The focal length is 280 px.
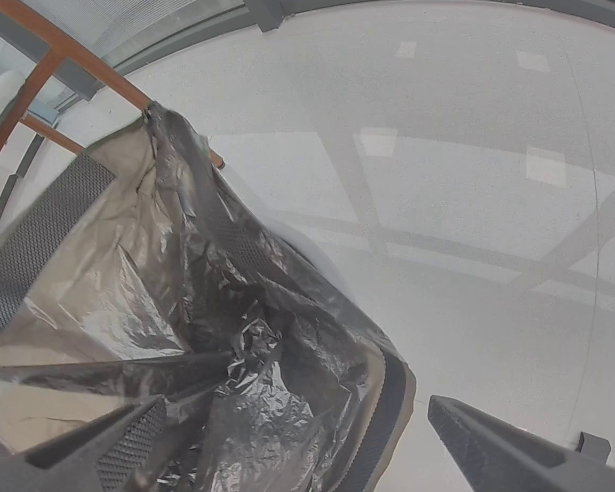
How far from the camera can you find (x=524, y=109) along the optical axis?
0.39 m

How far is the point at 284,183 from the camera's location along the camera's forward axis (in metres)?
0.53

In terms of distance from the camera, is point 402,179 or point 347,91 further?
point 347,91

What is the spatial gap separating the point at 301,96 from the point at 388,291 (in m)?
0.48

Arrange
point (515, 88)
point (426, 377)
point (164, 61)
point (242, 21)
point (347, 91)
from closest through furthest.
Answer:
1. point (426, 377)
2. point (515, 88)
3. point (347, 91)
4. point (242, 21)
5. point (164, 61)

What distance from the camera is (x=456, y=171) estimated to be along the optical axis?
40.1cm

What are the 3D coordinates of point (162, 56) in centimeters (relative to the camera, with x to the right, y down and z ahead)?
(-68.5, -92.9, 109.9)

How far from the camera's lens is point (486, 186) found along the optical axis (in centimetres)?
37.5

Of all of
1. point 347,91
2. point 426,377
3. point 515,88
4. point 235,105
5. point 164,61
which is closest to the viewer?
point 426,377

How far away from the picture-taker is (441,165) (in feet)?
1.36

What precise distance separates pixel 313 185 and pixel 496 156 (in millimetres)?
311

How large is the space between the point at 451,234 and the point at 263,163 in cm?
38.7

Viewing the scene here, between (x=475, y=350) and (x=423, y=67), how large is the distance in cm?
53.4

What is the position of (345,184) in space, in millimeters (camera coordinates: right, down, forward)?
(65, -105, 470)

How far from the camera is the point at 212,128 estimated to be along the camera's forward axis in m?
0.69

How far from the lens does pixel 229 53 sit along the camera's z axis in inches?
32.63

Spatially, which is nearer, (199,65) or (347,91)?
(347,91)

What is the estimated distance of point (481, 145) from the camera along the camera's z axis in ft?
1.31

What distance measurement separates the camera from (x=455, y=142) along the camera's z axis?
0.42 metres

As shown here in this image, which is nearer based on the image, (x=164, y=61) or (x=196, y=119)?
(x=196, y=119)

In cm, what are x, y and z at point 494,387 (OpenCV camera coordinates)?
(23.6, 17.1, 28.2)

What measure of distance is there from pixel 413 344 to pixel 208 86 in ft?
2.96

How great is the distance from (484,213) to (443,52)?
39.0 centimetres
